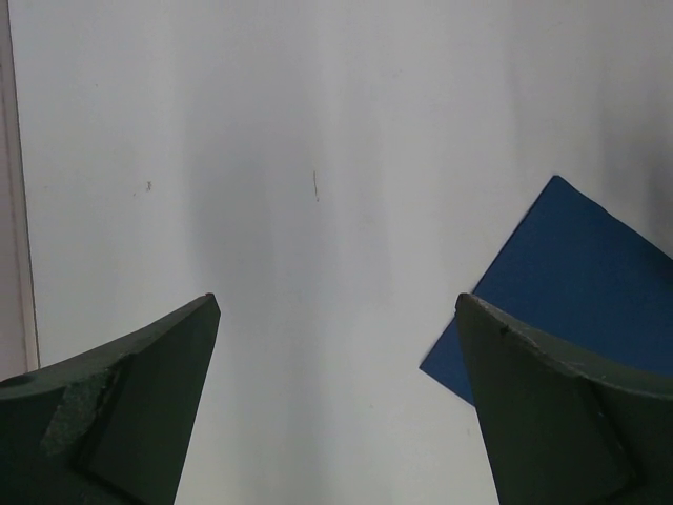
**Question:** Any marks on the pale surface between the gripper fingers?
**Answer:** Yes, there's a short, thin brownish line and a small dark speck further left.

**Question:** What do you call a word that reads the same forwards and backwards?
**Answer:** It's called a palindrome, like "level".

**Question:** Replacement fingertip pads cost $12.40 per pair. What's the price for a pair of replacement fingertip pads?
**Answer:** $12.40

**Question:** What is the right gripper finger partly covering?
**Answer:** It overlaps part of a flat dark blue item lying on the pale surface.

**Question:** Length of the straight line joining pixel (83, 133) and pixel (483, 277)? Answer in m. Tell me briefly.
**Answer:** I get 0.356 metres.

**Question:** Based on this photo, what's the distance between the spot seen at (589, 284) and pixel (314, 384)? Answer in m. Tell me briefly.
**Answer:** It's about 0.247 metres.

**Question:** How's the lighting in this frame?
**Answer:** Dim, with soft shadows

